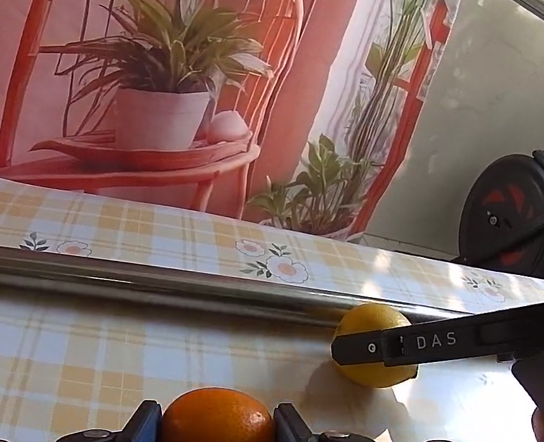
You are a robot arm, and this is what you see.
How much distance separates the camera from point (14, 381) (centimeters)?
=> 22.5 centimeters
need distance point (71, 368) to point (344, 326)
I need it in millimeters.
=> 173 millimeters
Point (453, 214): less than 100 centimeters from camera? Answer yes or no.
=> no
